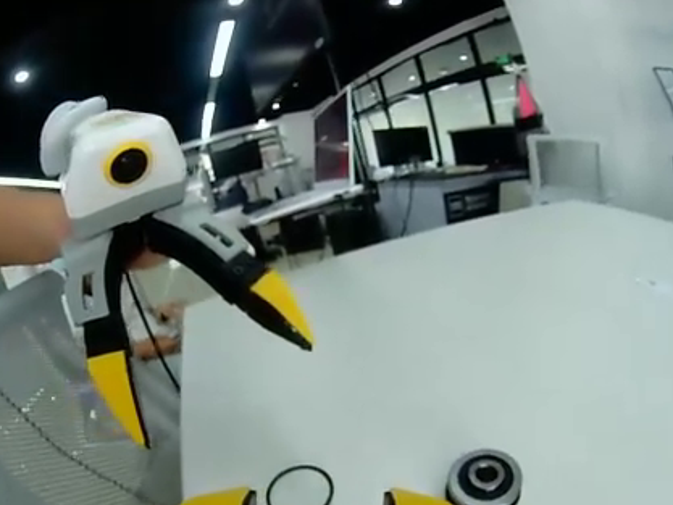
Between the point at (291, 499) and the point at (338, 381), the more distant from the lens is the point at (338, 381).
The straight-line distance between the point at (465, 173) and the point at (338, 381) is 78 inches.
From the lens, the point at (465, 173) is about 78 inches away.
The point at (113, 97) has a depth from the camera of 116 inches.
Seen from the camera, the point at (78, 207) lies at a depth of 6 inches.
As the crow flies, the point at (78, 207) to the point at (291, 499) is 8 inches.
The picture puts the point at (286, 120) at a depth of 187 inches.
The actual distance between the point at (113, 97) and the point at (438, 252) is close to 156 inches.
